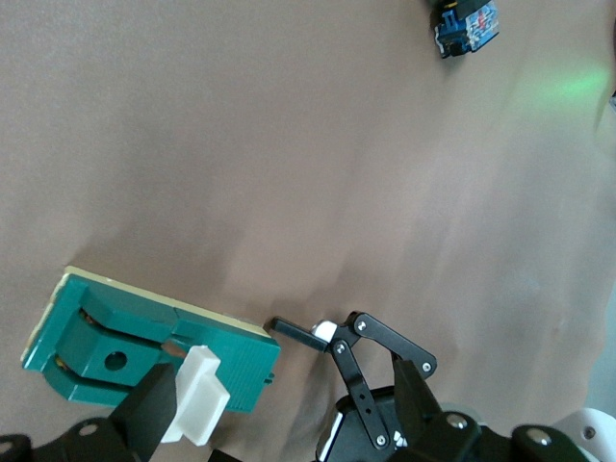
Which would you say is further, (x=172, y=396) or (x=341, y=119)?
(x=341, y=119)

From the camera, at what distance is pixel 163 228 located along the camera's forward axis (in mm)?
199

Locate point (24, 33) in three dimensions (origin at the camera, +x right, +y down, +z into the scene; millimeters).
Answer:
(-122, -85, 157)

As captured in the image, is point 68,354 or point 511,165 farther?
point 511,165

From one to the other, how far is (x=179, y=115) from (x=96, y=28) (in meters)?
0.051

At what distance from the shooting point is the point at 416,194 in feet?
0.972

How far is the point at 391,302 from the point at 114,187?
0.215 m

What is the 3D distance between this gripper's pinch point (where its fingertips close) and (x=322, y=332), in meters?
0.074

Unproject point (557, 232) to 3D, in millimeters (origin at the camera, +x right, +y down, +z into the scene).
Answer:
(287, 0, 428)

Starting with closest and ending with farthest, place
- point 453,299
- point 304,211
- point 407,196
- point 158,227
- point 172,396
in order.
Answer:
point 172,396 < point 158,227 < point 304,211 < point 407,196 < point 453,299

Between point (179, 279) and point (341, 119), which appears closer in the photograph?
point (179, 279)

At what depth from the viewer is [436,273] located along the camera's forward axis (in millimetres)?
324

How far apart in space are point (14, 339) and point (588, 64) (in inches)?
21.81

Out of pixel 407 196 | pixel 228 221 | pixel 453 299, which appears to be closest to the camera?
pixel 228 221

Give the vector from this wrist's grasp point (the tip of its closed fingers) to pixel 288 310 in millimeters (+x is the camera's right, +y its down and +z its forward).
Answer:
(-4, -8, 85)

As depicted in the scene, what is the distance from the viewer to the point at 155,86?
0.187 metres

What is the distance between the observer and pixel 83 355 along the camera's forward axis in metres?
0.150

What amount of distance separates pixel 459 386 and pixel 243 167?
310 millimetres

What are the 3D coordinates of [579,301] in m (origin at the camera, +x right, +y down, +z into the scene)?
(0.356, 0.091, 0.487)

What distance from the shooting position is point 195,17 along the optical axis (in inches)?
7.54

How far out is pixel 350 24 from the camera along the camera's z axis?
0.789 feet

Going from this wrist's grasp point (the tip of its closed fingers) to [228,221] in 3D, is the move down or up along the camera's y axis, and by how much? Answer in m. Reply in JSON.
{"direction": "up", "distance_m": 0.066}

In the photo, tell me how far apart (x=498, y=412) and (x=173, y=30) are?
18.79 inches

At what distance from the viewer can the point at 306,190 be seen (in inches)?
9.54

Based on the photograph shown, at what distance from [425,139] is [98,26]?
226mm

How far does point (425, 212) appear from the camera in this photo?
1.002 ft

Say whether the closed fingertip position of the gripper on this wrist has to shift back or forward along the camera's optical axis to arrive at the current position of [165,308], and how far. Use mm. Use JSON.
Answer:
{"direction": "forward", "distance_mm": 20}
